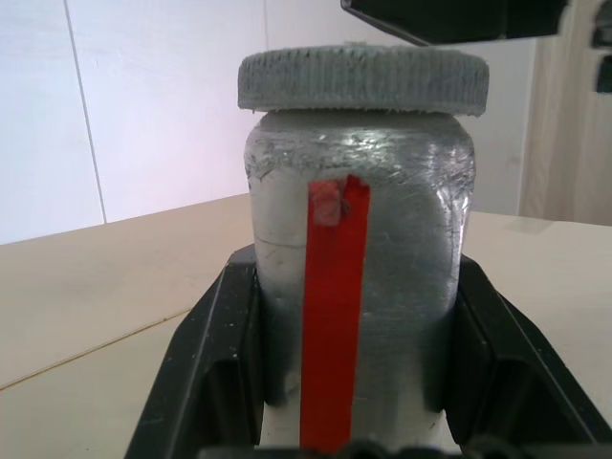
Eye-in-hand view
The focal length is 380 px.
Hit the round grey ribbed screw lid from its right side, as seen in the image: would it move toward the picture's middle?
a. no
b. yes

b. yes

Is the horizontal gap from the round grey ribbed screw lid to the left edge bigger than half the image width?
a. no
b. yes

b. yes

